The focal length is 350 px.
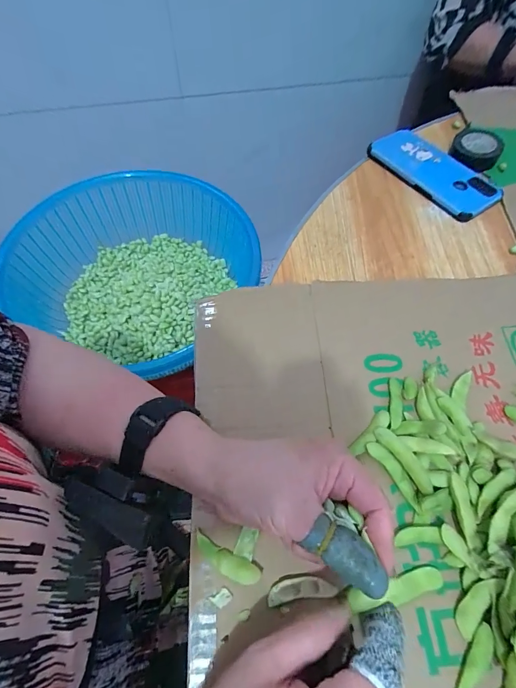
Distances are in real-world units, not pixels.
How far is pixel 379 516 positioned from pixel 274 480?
6.6cm

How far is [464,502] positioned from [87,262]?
0.70 m

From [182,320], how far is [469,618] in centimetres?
49.1

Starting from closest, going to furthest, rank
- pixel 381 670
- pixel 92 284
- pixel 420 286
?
pixel 381 670 < pixel 420 286 < pixel 92 284

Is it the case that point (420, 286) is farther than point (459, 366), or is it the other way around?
point (420, 286)

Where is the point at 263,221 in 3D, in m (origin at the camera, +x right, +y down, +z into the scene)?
(0.023, -0.441, 1.297)

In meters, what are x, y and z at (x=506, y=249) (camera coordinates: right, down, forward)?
(0.282, -0.106, 0.407)

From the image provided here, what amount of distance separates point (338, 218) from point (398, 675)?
398mm

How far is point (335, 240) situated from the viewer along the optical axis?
0.40 meters

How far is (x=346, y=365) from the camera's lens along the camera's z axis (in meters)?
0.32

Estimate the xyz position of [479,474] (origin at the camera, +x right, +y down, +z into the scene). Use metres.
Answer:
(0.169, 0.100, 0.264)

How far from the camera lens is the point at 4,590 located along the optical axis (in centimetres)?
19.0

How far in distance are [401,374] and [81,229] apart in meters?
0.62

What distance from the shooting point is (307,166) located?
1.10m

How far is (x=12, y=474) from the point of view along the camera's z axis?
210 millimetres

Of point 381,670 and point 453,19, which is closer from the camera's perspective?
point 381,670

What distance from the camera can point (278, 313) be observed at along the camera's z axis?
13.26 inches

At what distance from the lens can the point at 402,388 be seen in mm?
309

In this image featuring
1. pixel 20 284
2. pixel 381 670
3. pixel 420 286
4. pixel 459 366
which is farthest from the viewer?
pixel 20 284

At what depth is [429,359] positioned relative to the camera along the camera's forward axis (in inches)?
12.92

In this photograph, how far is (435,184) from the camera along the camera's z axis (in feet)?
1.46

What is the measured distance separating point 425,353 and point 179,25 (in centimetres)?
41.9

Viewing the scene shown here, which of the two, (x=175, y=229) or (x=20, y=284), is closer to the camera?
(x=20, y=284)
